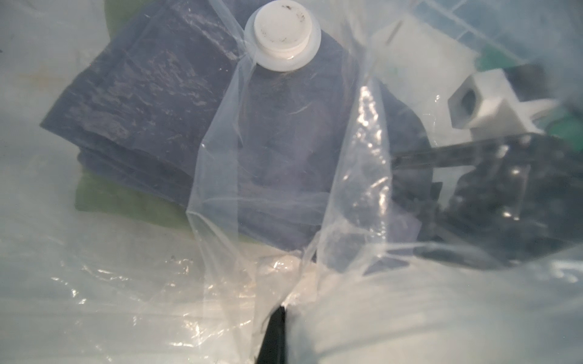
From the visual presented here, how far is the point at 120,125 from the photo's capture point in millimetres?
132

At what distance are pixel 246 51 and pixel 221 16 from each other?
0.04 m

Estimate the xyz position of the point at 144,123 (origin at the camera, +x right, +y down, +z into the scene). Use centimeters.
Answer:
(-9.5, -3.7, 13.4)

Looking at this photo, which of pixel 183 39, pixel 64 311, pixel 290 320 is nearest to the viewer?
pixel 290 320

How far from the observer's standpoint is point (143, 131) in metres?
0.13

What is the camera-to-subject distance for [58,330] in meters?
0.12

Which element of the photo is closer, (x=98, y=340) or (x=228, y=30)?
(x=98, y=340)

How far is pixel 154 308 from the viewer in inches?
5.32

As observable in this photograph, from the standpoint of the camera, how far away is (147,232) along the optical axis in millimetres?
140

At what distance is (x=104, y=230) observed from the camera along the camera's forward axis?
13.4cm

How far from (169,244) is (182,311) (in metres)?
0.04

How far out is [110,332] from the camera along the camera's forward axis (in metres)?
0.13

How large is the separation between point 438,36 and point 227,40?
1.150 feet

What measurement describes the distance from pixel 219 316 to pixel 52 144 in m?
0.15

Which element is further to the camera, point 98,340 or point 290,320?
point 98,340

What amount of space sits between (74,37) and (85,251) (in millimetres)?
141

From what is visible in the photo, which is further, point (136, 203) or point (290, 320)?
point (136, 203)

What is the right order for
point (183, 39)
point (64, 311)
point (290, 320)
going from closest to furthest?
point (290, 320) → point (64, 311) → point (183, 39)

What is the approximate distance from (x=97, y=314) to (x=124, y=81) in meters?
0.14

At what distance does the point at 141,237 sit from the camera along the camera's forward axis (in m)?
0.14

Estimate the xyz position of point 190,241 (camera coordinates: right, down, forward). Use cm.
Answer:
(-6.9, 3.8, 14.3)

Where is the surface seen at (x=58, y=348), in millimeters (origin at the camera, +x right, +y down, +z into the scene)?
(-134, 89, 117)

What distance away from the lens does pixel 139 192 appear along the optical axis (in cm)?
13.7
